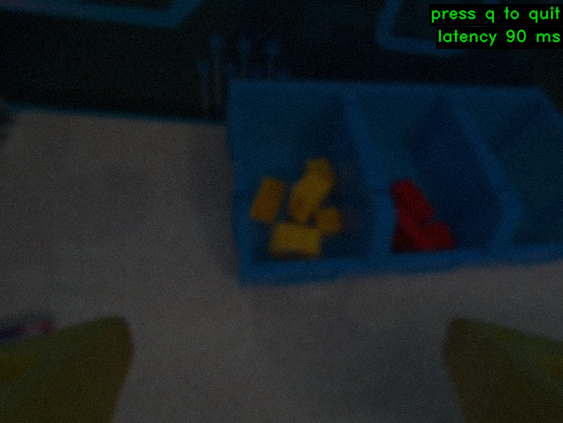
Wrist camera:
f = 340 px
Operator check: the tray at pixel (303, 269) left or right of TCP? Right
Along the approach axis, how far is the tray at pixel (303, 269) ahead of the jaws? 0.235 metres
